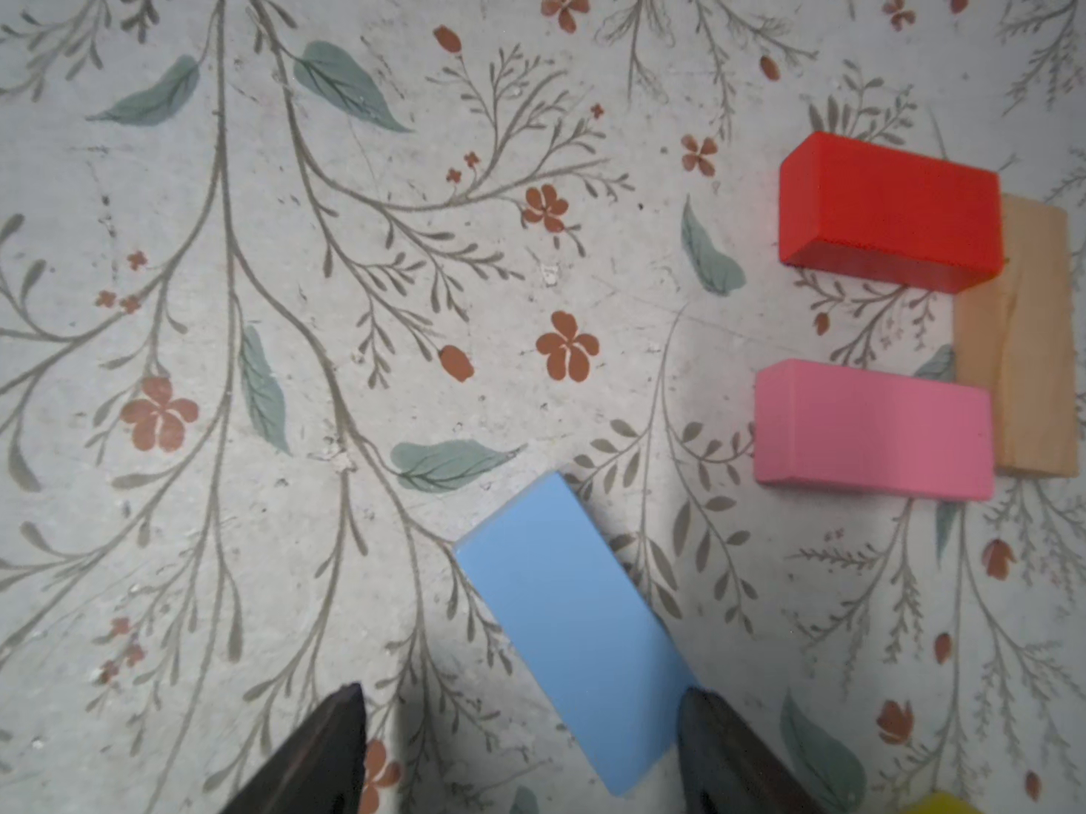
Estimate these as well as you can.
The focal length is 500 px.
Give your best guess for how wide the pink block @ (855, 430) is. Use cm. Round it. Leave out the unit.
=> 3
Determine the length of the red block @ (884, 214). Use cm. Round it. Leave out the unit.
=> 6
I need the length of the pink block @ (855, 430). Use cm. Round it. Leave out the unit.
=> 6
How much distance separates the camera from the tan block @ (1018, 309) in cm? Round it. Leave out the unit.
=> 14
